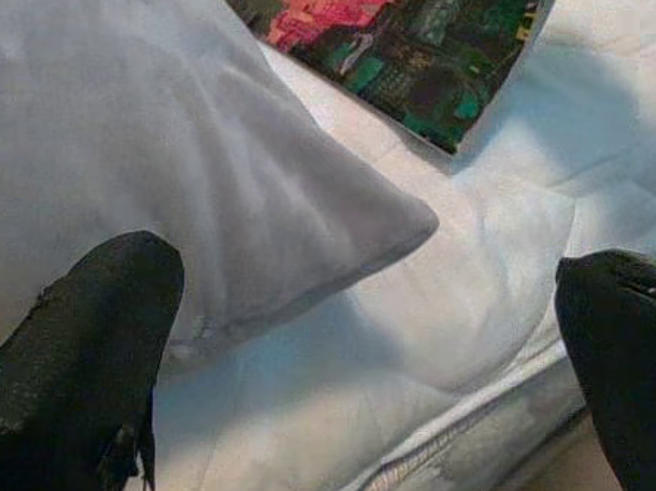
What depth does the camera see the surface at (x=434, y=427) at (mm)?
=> 315 mm
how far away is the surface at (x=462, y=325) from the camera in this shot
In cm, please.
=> 31 cm
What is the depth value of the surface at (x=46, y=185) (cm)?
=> 17 cm
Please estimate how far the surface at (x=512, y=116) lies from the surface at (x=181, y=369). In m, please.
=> 0.24 m
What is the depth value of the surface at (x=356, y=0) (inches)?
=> 14 in
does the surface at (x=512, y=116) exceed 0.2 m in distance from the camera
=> yep
